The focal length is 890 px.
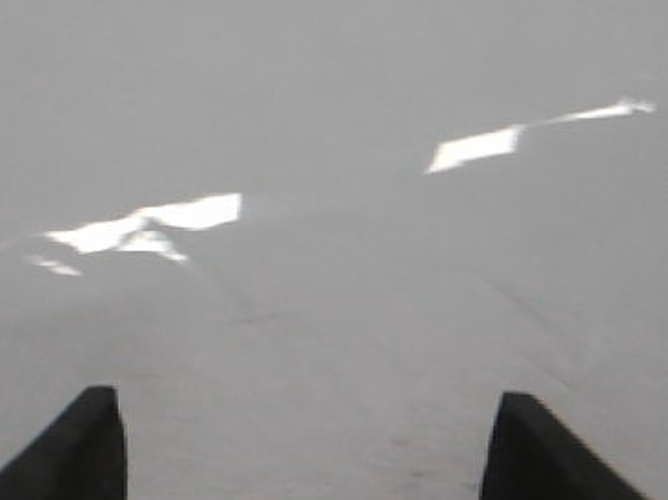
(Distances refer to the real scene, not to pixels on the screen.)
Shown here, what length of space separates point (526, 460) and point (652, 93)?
185 millimetres

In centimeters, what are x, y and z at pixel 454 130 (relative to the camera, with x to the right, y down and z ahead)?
(3.1, -3.1, 23.0)

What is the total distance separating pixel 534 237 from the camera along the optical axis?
24.2 centimetres

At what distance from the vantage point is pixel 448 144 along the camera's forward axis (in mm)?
230

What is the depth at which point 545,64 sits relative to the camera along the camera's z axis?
24.1 cm

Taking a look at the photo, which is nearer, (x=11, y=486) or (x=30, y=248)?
(x=11, y=486)

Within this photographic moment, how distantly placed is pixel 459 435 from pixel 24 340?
109 mm

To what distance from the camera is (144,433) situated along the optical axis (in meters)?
0.201

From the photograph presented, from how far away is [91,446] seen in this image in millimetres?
95

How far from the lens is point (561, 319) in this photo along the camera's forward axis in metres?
0.245

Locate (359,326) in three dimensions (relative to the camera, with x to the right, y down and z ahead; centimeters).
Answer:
(0.6, 1.9, 22.1)

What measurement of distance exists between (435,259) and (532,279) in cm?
3.0

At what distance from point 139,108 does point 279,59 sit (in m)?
0.035

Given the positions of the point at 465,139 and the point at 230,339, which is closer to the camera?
the point at 230,339

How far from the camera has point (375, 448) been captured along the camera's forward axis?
22.3 centimetres

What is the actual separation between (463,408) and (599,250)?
0.060 meters

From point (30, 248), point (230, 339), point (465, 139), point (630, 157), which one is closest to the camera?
point (30, 248)

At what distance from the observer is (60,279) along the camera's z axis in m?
0.191

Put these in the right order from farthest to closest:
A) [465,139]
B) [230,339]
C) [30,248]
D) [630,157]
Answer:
1. [630,157]
2. [465,139]
3. [230,339]
4. [30,248]

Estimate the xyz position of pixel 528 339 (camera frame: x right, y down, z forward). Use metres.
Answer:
(0.051, 0.023, 0.241)

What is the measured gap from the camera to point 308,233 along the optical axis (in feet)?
0.704

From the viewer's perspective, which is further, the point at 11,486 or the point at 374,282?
the point at 374,282

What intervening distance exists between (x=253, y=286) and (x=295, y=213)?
20mm
